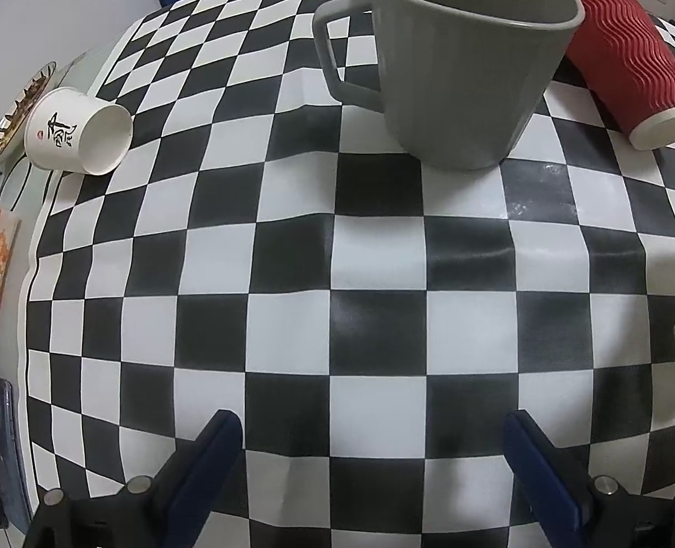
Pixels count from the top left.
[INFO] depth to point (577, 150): 165 millimeters
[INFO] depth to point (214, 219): 188 millimeters
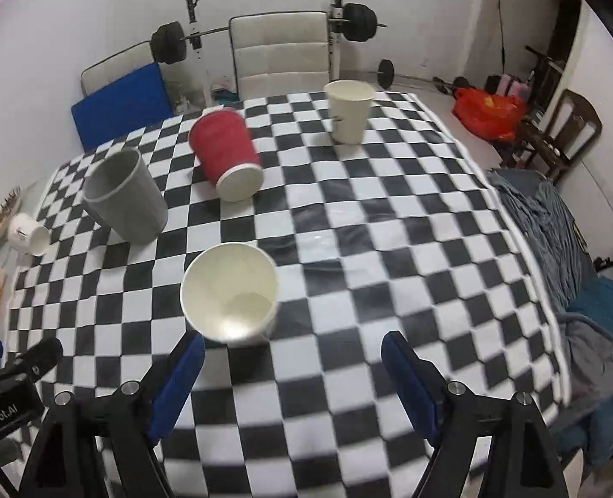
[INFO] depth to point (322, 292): 269 millimeters
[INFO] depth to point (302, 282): 275 millimeters
